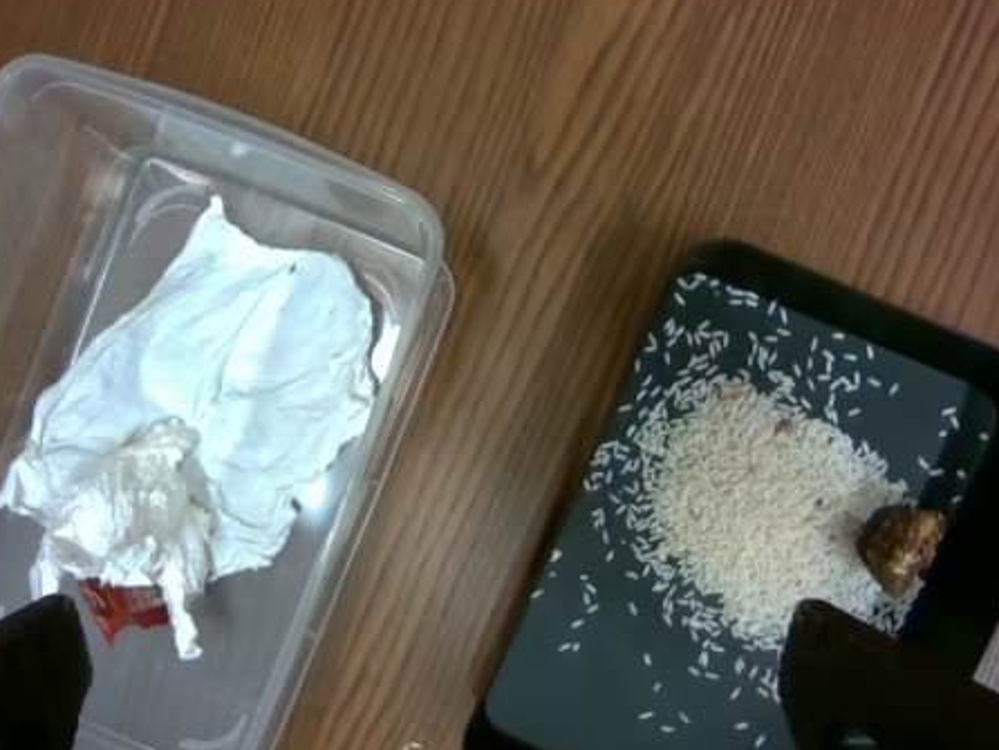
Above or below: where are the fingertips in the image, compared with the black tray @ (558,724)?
above

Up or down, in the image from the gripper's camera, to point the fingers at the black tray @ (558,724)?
down

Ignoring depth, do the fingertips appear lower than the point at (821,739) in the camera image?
no

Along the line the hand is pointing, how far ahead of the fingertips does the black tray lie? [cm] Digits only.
18.6

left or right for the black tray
right

